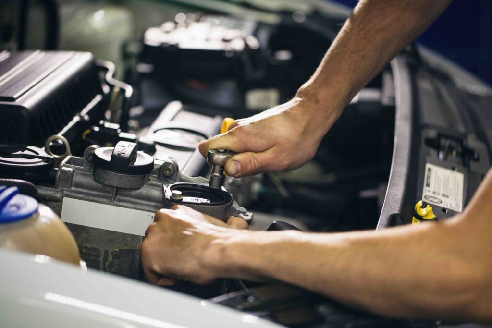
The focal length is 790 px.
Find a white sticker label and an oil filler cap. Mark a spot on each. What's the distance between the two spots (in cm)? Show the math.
White sticker label: at (105, 217), depth: about 87.1 cm
Oil filler cap: at (123, 159), depth: about 85.2 cm
Gap in the image plane: about 6.7 cm
Depth gap = 87.1 - 85.2 = 1.9 cm
Straight-line distance = sqrt(gap in the image plane^2 + depth gap^2) = sqrt(6.7^2 + 1.9^2) = 7.0 cm
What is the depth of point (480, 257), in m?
0.69
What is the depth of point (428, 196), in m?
0.99
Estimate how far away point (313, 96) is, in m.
1.04
